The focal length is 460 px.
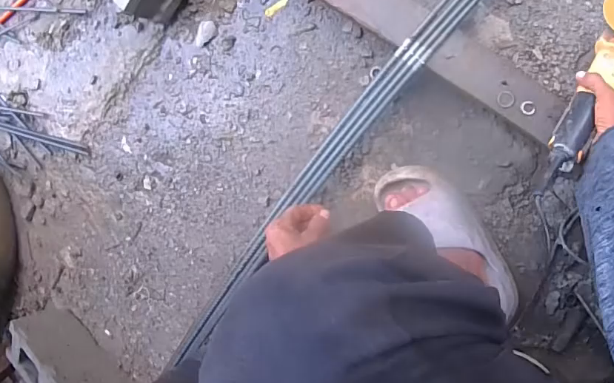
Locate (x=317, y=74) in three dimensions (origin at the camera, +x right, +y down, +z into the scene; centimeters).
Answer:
(1.3, -19.3, 74.4)

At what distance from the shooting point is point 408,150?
686mm

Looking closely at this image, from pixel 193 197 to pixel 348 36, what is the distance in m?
0.40

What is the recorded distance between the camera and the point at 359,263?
206mm

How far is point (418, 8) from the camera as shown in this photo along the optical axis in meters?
0.62

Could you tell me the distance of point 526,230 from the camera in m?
0.63

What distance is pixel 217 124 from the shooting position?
810 millimetres

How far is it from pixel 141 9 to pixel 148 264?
47.8 cm

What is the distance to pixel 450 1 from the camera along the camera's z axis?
23.51 inches

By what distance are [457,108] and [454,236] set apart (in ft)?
0.65

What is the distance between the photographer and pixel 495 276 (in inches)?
23.75

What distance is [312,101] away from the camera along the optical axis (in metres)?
0.75

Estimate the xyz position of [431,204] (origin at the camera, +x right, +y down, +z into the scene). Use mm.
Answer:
(178, 20, 637)

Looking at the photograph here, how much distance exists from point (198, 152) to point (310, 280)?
2.197 ft

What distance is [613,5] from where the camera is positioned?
48.3 centimetres

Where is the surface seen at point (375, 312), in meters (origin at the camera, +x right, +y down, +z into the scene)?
(0.026, 0.049, 0.179)
